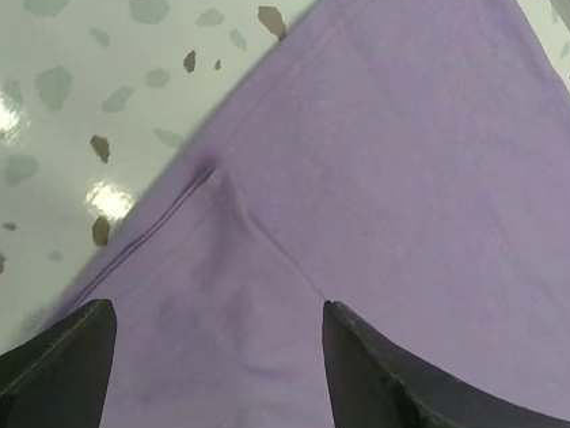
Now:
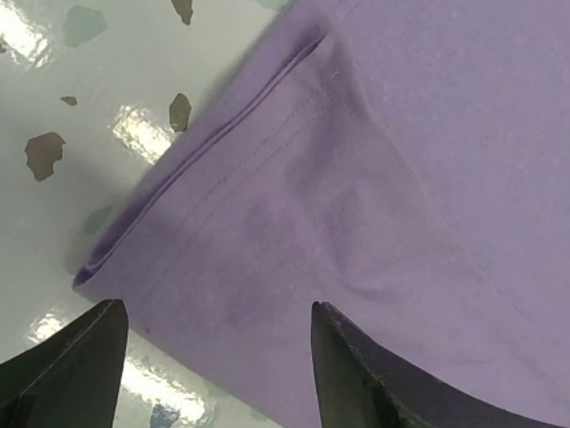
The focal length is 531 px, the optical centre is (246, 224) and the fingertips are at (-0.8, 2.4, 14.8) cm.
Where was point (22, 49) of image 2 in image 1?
out of view
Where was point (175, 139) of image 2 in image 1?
[97, 252]
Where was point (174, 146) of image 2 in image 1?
[96, 257]
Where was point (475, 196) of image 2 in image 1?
[359, 283]
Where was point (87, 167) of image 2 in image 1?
[23, 278]
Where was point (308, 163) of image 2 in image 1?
[208, 267]
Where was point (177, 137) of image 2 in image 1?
[98, 251]
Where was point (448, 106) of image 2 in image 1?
[329, 212]
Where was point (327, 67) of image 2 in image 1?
[217, 193]
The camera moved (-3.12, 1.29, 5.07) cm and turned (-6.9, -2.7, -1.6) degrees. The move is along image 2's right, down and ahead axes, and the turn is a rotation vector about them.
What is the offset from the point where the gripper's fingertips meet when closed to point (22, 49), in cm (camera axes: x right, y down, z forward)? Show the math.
Match in image 1: out of view, so can't triangulate
Depth by eye ≈ 17.2 cm
Right of the camera = (x - centre x) * depth / focal length = (22 - 246) * 17.2 / 531 = -7.3 cm
Down from the camera = (y - centre y) * depth / focal length = (49 - 224) * 17.2 / 531 = -5.7 cm
Offset = (right, down, depth) - fingertips = (-7.3, -5.7, 17.2) - (-0.8, 2.4, 14.8) = (-6.5, -8.1, 2.4) cm
Between the fingers? no
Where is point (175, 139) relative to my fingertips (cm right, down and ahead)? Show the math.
Match in image 1: (97, 252)
Lens distortion: small
Corrected for the turn = (97, 252) rotated by (6.9, 2.7, 1.6) degrees = (124, 184)
Disparity in x = 124 - 175 = -51 px
Pixels from centre = 124 - 246 = -122 px
Depth = (focal length * move right - pixels from centre * move ahead) / disparity = (531 * (-3.12) - (-122) * 5.07) / (-51) = (-1656.72 - (-618.54)) / (-51) = -1038.18 / (-51) = 20.4 cm
Right of the camera = (x - centre x) * depth / focal length = (175 - 246) * 20.4 / 531 = -2.7 cm
Down from the camera = (y - centre y) * depth / focal length = (139 - 224) * 20.4 / 531 = -3.3 cm
Offset = (right, down, depth) - fingertips = (-2.7, -3.3, 20.4) - (-0.8, 2.4, 14.8) = (-1.9, -5.7, 5.6) cm
Between the fingers? no
